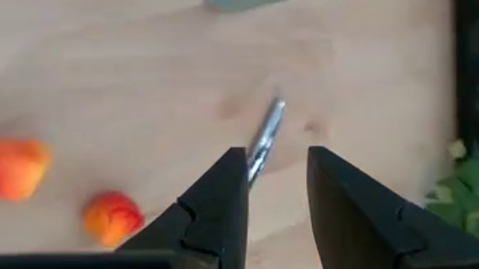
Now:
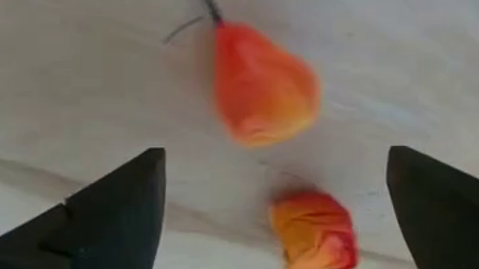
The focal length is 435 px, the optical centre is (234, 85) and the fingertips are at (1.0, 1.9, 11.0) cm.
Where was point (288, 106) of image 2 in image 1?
[25, 170]
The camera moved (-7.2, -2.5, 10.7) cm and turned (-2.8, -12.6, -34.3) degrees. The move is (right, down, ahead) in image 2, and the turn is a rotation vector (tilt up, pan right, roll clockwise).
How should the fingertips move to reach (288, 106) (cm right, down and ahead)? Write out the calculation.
Same point in image 1: (25, 170)
Lens distortion: small
Without the rotation = (25, 170) rotated by (2.8, 12.6, 34.3) degrees = (124, 48)
Parallax in x = 124 - 288 = -164 px
Pixels from centre = 124 - 234 = -110 px
Depth = (focal length × move right - pixels from centre × move ahead) / parallax = (435 × (-7.2) - (-110) × 10.7) / (-164) = (-3132 - (-1177)) / (-164) = -1955 / (-164) = 11.9 cm
Right of the camera = (x - centre x) × depth / focal length = (288 - 234) × 11.9 / 435 = 1.5 cm
Down from the camera = (y - centre y) × depth / focal length = (106 - 85) × 11.9 / 435 = 0.6 cm
From the fingertips = (right, down, depth) - fingertips = (1.5, 0.6, 11.9) - (1.0, 1.9, 11.0) = (0.5, -1.3, 0.9) cm
Between the fingers? maybe
